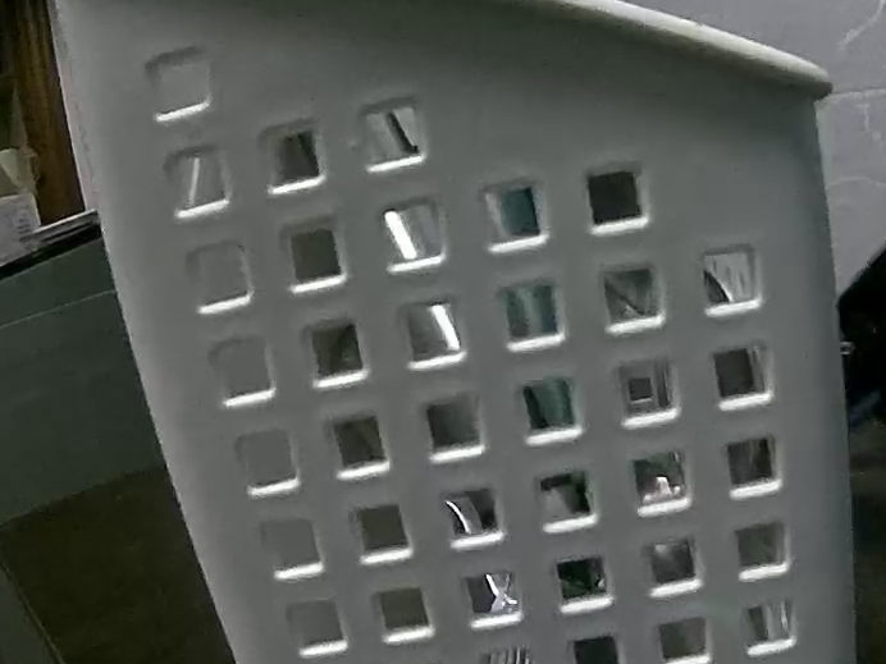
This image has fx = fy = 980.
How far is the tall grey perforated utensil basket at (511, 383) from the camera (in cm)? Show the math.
Actual size ≈ 6.7 cm
Edges: (157, 429), (841, 394)
Apparent size = √((841 − 157)² + (429 − 394)²) = 685 px
Depth = focal length × actual size / apparent size = 980 × 6.7 / 685 = 9.6 cm
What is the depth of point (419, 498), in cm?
9.2
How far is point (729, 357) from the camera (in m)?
0.092
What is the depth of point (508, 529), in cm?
9.3
